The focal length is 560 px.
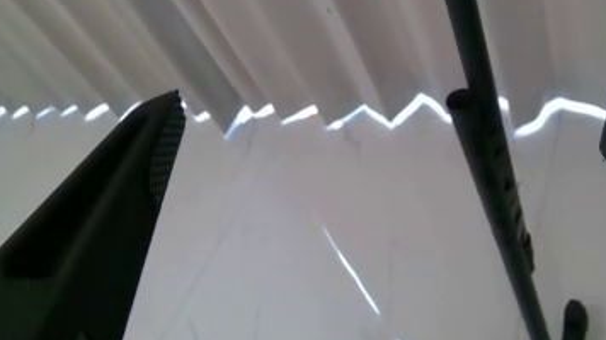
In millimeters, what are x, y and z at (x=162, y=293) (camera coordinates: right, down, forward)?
(-330, 291, 1398)

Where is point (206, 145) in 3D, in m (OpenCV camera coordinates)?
(-0.271, -0.076, 1.638)

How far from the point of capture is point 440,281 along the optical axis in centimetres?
111.9

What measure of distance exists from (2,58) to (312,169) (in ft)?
4.05

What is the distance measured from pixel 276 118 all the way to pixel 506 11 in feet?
2.41

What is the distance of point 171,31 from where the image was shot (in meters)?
1.49

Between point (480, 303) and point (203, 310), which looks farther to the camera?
point (203, 310)

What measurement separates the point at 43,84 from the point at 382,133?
4.203ft

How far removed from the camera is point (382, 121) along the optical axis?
1411mm

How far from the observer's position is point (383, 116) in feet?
4.62

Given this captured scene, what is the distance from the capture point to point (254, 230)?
1.39 metres

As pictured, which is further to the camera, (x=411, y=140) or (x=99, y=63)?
(x=99, y=63)

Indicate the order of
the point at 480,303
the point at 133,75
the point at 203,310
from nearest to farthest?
the point at 480,303, the point at 203,310, the point at 133,75

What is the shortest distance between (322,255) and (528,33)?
647mm

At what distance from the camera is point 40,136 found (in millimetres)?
2051

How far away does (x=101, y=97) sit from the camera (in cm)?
194.2

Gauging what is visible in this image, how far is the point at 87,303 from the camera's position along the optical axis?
14.1 centimetres

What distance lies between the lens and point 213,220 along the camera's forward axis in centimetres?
146.6

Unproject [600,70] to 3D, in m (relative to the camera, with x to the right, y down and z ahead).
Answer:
(0.606, -0.202, 1.076)

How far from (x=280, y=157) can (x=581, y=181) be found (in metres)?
0.74

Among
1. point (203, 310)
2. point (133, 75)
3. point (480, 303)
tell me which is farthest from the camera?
point (133, 75)

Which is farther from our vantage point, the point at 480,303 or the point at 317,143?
the point at 317,143

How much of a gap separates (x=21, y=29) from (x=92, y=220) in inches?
73.23
